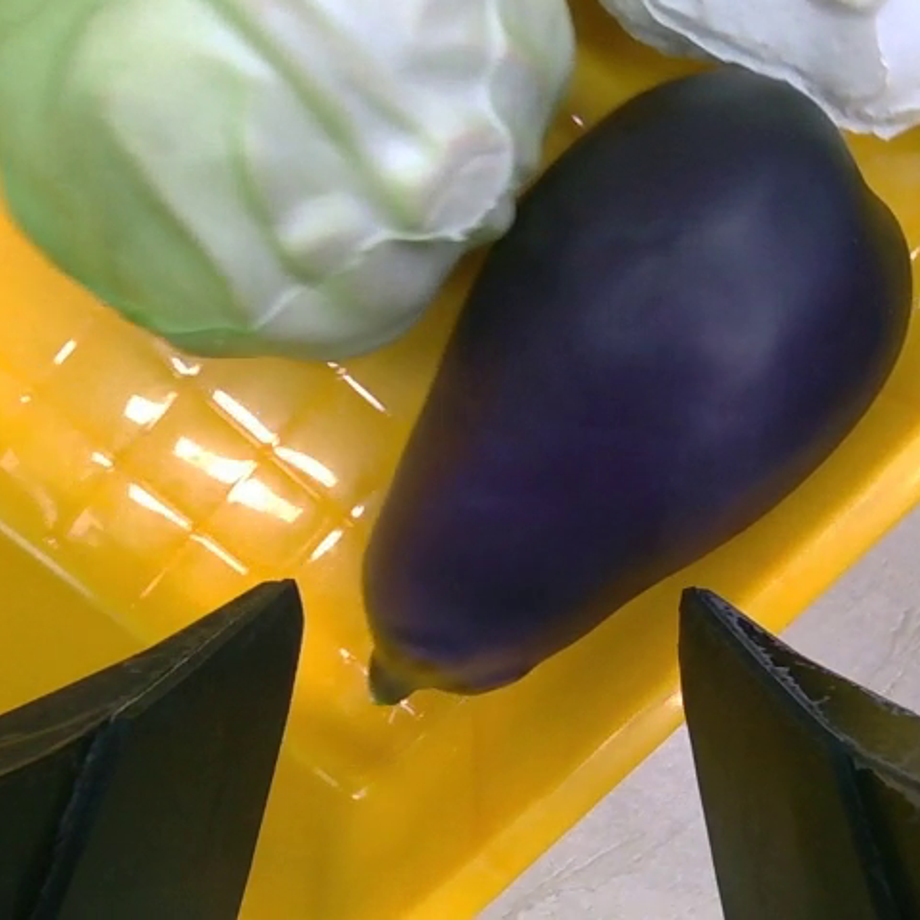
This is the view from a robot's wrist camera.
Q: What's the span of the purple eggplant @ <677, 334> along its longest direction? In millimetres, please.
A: 124 mm end to end.
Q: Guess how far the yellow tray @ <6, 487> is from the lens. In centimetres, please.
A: Estimated at 21 cm.
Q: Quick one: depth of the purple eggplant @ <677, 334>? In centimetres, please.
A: Roughly 13 cm.
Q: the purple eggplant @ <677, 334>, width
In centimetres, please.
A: Maybe 7 cm.
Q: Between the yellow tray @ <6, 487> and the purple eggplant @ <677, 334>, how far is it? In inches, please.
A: They're about 7 in apart.
